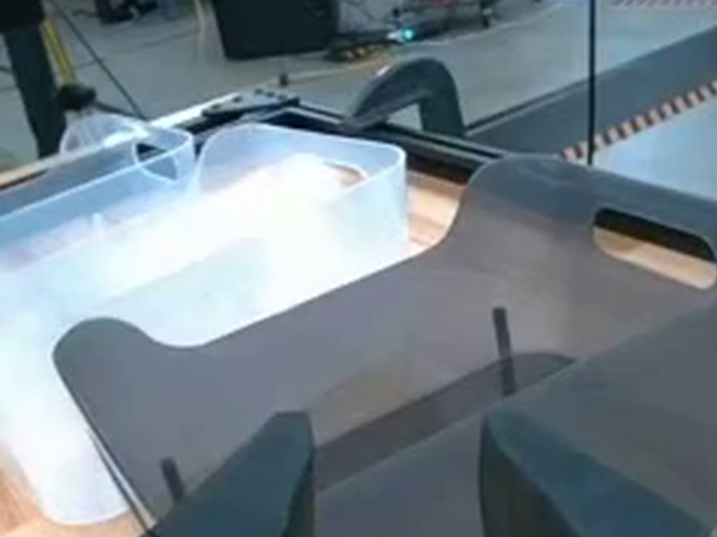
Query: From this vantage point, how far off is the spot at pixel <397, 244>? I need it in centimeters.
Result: 42.0 centimeters, roughly.
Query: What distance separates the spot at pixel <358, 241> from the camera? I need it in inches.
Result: Its depth is about 15.6 inches.
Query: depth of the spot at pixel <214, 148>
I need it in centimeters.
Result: It's about 49.1 centimeters away.
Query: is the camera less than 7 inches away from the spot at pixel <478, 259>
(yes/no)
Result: No.
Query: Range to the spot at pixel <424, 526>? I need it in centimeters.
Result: I'd estimate 23.0 centimeters.
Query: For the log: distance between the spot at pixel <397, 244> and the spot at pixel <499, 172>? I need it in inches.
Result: Around 2.4 inches.
